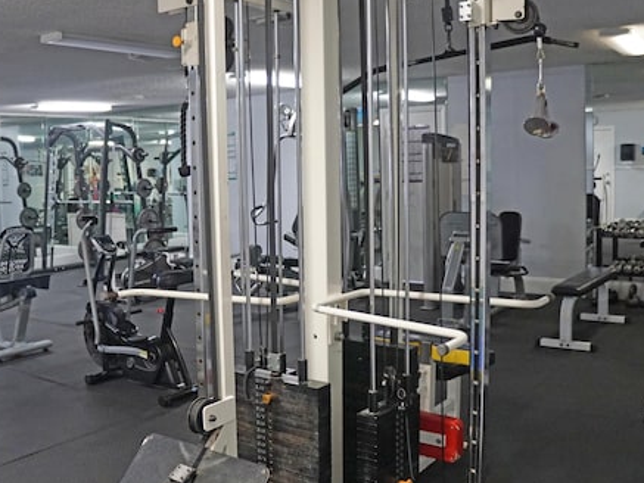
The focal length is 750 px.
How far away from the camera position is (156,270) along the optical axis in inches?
245

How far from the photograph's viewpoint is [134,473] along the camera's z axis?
1.79 meters

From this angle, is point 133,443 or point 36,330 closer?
point 133,443

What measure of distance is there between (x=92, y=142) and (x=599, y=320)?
20.6 ft

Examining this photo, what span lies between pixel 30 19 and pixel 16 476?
227 centimetres

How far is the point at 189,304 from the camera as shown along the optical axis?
7283mm

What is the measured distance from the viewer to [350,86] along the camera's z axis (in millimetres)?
3221

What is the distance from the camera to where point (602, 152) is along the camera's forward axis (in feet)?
26.9

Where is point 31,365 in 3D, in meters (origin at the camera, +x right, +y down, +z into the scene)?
(-1.97, 0.85, 5.05)

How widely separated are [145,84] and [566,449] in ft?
17.4

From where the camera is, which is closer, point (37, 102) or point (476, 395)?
point (476, 395)

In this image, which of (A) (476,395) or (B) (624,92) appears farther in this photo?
(B) (624,92)

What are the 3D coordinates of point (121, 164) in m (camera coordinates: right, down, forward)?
(-2.56, -0.99, 9.53)

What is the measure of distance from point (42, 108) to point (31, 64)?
423 cm

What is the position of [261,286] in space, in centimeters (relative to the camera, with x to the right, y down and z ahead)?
(-26, 19, 320)

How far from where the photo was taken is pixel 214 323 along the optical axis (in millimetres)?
1625

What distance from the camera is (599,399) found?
407cm

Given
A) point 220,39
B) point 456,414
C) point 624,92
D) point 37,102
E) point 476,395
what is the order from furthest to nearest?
point 37,102, point 624,92, point 456,414, point 476,395, point 220,39

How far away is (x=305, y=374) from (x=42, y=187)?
26.6 ft

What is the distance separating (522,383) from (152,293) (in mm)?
2543

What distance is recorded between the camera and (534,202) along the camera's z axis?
707 cm

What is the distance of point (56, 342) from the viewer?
225 inches

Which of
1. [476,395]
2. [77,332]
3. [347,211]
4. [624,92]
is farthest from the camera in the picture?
[624,92]
